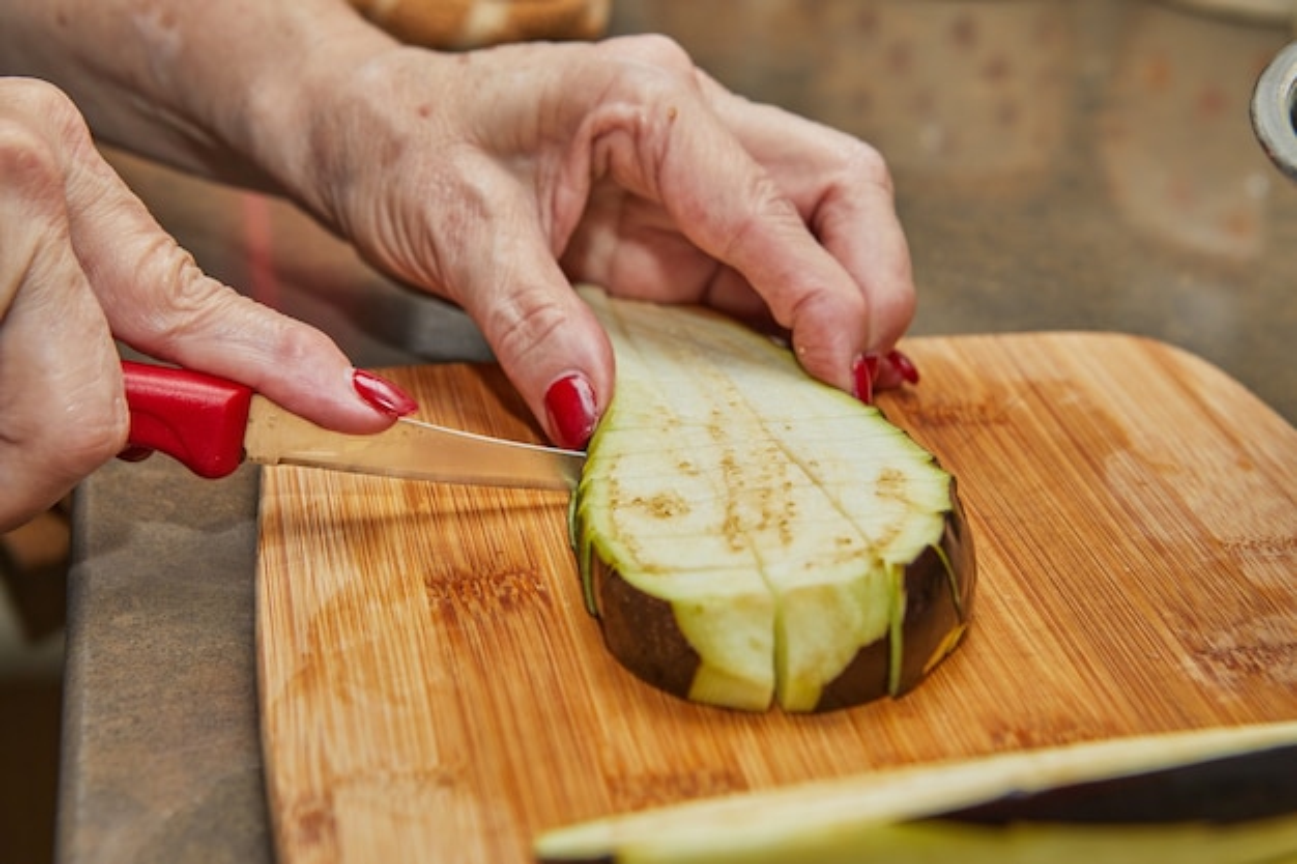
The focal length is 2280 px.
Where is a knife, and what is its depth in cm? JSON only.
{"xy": [293, 440], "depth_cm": 56.5}
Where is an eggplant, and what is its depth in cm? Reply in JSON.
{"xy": [761, 525], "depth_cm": 54.1}
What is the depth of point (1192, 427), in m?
0.644
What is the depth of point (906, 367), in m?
0.655
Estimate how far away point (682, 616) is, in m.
0.517
